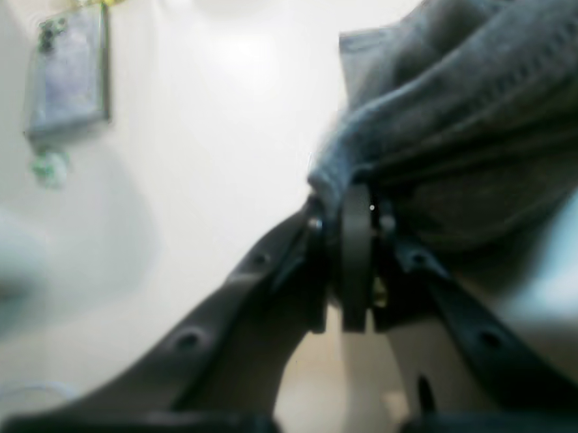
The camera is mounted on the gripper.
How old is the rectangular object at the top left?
I can't tell its age from the photo.
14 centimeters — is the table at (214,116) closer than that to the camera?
No
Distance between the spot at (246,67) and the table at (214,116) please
Approx. 5.6 centimeters
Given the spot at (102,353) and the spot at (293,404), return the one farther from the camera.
The spot at (102,353)
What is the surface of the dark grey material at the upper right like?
It looks soft and creased, with long folds running through it.
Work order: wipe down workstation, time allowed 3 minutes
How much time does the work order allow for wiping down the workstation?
The work order allows 3 minutes.
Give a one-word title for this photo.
Grasp
